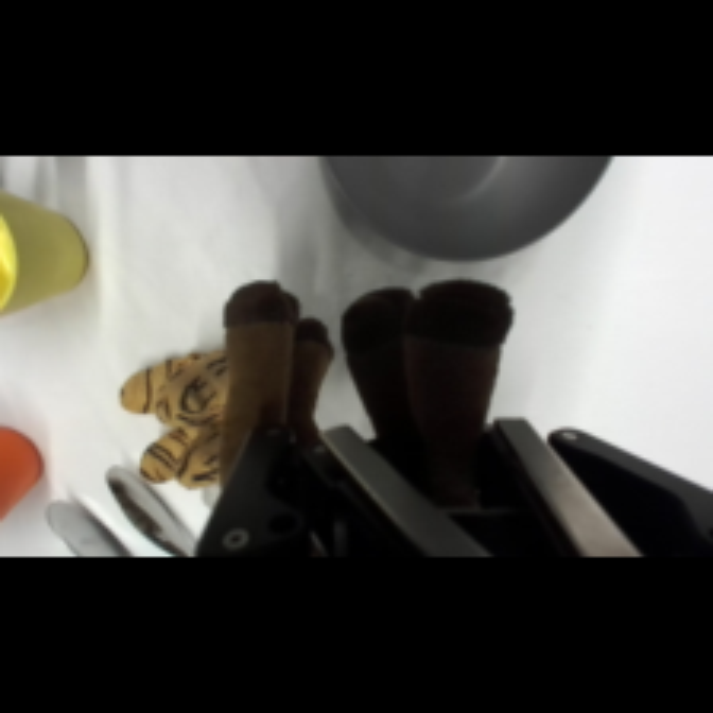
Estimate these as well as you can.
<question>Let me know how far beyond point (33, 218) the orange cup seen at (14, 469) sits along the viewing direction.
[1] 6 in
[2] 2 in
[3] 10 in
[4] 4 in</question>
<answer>2</answer>
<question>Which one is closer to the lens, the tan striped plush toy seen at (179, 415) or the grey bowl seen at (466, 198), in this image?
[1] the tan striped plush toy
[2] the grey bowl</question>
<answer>1</answer>
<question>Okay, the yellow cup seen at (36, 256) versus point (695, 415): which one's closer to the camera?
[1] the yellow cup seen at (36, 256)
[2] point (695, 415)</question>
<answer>1</answer>
